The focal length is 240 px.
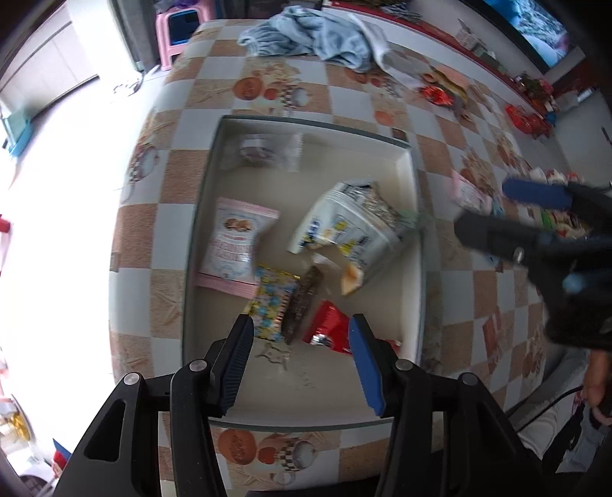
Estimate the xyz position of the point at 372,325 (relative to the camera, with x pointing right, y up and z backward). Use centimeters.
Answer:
(7.0, -6.3, -21.6)

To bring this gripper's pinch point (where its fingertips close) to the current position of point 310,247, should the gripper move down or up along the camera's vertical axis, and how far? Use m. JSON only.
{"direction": "up", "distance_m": 0.045}

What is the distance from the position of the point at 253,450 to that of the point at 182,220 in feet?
0.804

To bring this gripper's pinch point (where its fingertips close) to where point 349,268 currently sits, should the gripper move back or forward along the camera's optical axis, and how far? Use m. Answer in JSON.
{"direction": "forward", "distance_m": 0.055}

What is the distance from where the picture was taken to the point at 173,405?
5.1 centimetres

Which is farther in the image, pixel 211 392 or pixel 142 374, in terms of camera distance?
pixel 142 374

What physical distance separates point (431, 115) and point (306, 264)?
32.9 centimetres

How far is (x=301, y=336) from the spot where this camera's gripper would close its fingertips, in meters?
0.079

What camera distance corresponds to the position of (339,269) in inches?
8.52

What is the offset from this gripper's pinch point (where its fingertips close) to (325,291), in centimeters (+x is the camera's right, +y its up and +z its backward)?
(2.3, 0.6, -8.1)

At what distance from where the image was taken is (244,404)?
0.185m

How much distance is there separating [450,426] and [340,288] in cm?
16.7

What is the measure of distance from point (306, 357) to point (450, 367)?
188 mm

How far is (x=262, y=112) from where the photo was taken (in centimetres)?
23.9

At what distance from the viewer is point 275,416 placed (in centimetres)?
18.1

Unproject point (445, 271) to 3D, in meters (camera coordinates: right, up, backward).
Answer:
(0.173, -0.013, -0.243)

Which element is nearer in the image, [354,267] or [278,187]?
[354,267]

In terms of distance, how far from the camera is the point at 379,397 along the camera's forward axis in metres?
0.065

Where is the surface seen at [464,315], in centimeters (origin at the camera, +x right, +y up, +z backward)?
(20.8, -7.0, -23.9)

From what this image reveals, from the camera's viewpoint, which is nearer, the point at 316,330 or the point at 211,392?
the point at 211,392

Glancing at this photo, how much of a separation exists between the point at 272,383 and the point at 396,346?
4.90 inches

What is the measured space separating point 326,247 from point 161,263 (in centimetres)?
15.7

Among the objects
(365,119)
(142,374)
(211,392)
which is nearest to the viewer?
(211,392)

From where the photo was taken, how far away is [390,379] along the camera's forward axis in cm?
6.9

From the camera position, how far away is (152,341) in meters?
0.181

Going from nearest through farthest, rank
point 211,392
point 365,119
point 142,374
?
point 211,392
point 142,374
point 365,119

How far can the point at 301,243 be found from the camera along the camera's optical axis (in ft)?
0.625
